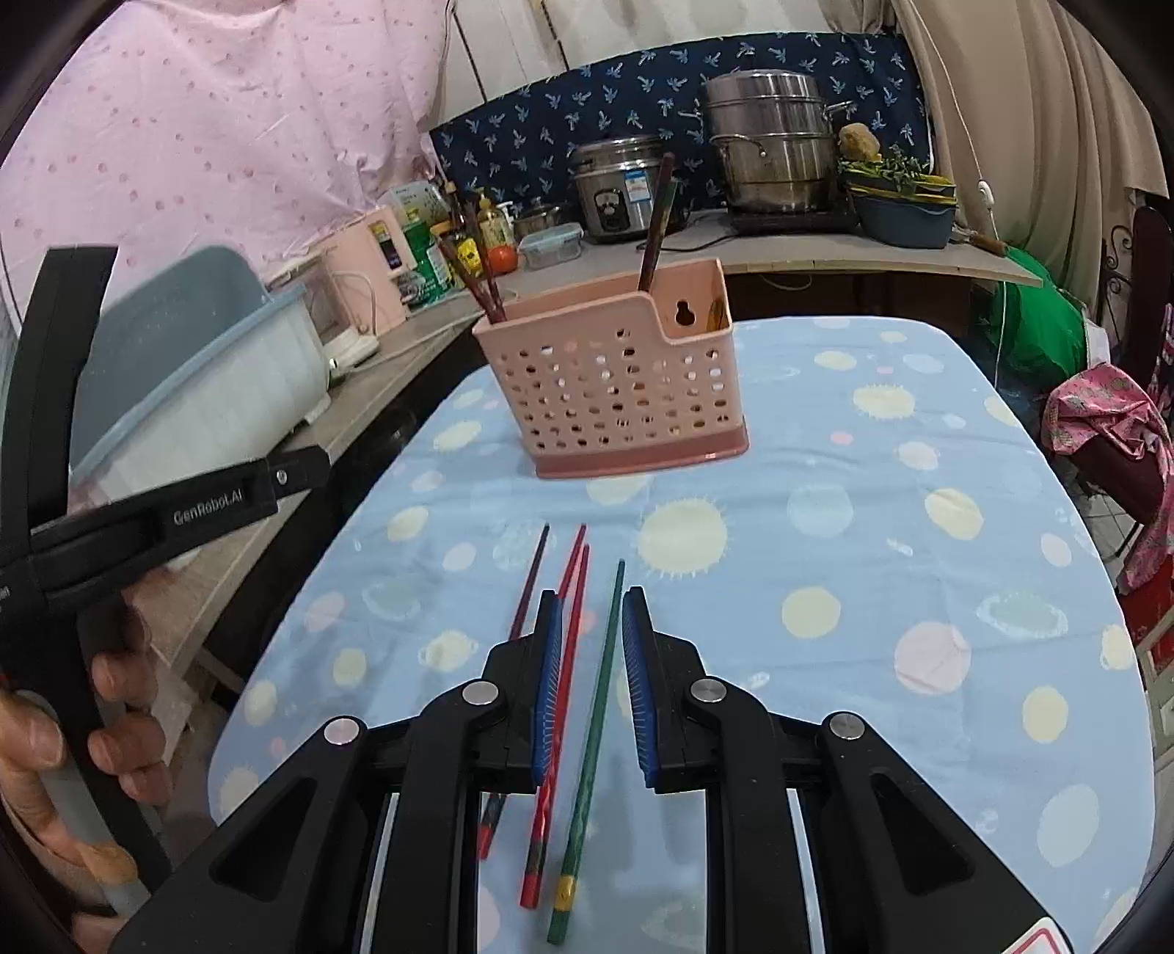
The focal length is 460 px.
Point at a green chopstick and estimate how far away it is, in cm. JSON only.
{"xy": [569, 875], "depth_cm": 15.7}
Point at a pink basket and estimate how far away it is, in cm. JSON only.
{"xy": [613, 379], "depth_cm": 31.9}
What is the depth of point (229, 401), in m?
0.39
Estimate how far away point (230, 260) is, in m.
0.45
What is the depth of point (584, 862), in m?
0.16
